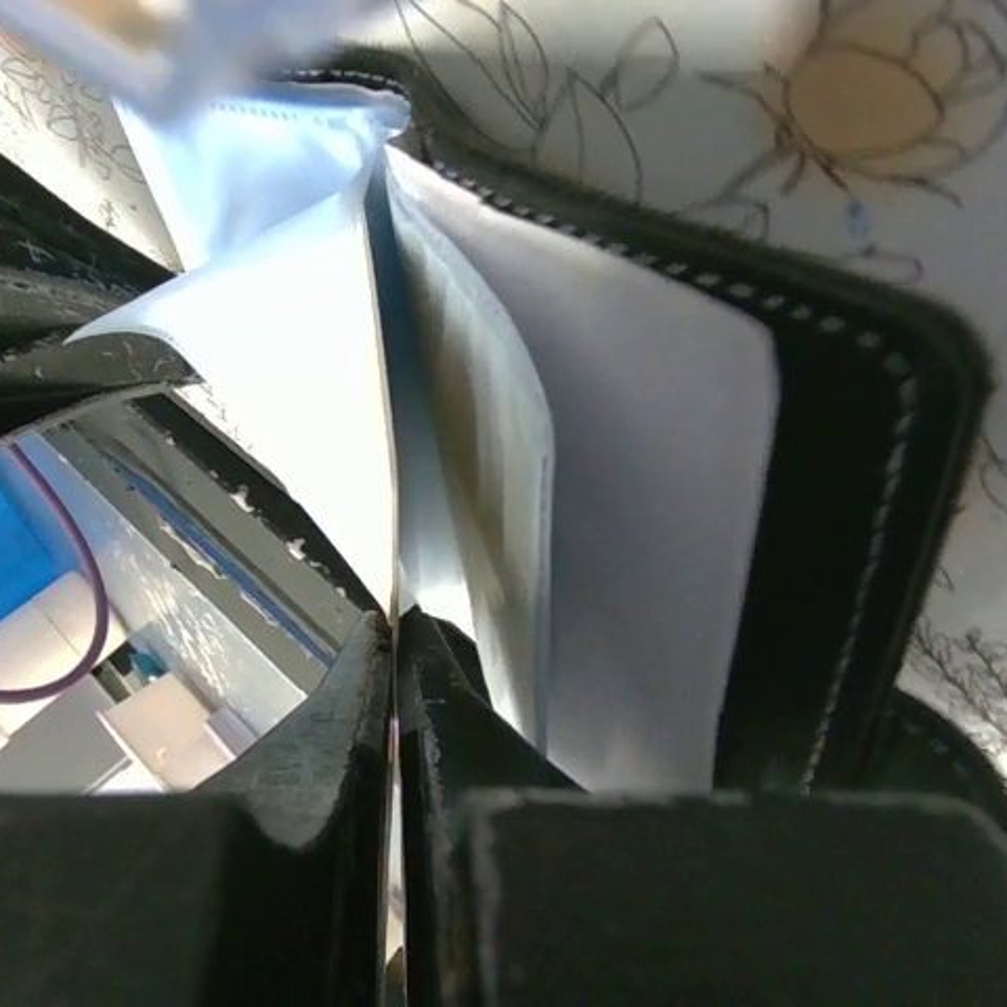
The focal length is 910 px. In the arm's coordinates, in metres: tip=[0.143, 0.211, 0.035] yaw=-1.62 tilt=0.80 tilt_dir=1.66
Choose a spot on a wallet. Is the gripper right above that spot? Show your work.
Wallet: pixel (607, 424)
Where the gripper would land: (525, 514)
Error right in the picture: about 0.017 m
Error up in the picture: about 0.047 m
Picture right, in the arm's axes = (cos(yaw), sin(yaw)) = (cos(-1.62), sin(-1.62)) = (-0.049, -0.999)
Picture up, in the arm's axes = (-sin(yaw), cos(yaw)) = (0.999, -0.049)
Move = error right * picture right + error up * picture up = 0.017 * (-0.049, -0.999) + 0.047 * (0.999, -0.049) = (0.046, -0.019) m
New position = tip + move = (0.143, 0.211) + (0.046, -0.019) = (0.189, 0.192) m
Length of the move = sqrt(0.046^2 + (-0.019)^2) = 0.050 m
Lined up (within 0.02 m)? 0.050 >= 0.02, so no
